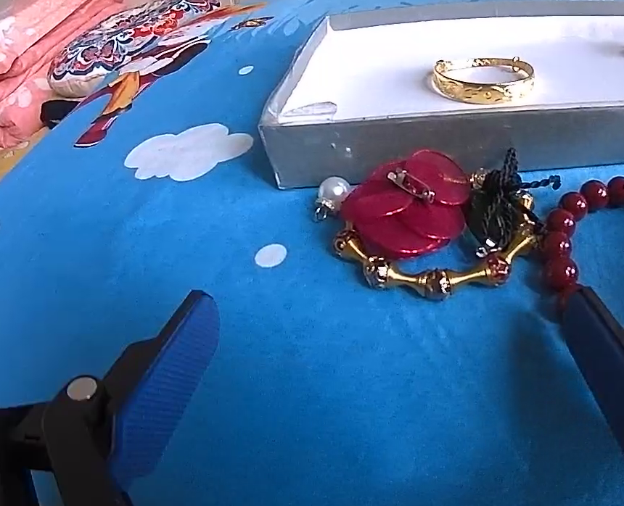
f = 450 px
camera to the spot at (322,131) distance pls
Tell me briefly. The depth is 17.6 centimeters.
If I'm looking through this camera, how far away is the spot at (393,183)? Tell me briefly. About 15.6 centimeters from the camera.
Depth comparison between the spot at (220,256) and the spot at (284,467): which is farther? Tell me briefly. The spot at (220,256) is the farther one.
